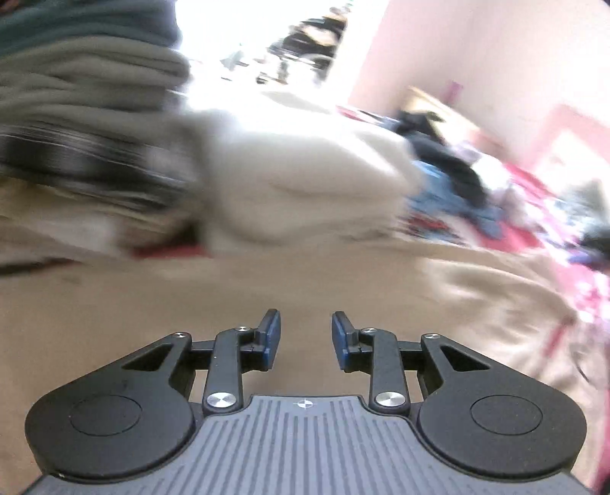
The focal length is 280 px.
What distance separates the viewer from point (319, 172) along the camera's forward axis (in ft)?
0.706

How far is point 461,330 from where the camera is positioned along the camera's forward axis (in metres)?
0.244

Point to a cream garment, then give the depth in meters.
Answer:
[297,179], 0.211 meters

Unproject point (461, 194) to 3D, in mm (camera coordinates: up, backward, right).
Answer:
(97, -429, 261)

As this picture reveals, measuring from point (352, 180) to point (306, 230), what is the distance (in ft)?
0.195

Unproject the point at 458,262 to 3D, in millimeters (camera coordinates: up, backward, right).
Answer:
(-13, -321, 187)

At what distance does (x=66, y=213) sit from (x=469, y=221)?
54.4 centimetres

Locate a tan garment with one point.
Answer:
(267, 305)

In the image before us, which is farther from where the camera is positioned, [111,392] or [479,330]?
[479,330]

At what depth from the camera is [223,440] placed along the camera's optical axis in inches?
1.84

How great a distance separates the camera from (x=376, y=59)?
1.333 m

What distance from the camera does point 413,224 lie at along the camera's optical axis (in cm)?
37.1

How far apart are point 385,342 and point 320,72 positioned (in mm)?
1929

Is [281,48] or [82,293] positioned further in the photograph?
[281,48]

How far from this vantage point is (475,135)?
1.158 metres

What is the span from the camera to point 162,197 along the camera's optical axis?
161mm

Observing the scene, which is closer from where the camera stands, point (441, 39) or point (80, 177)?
point (80, 177)

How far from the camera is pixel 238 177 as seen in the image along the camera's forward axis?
0.194m

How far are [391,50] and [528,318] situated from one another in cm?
161.2
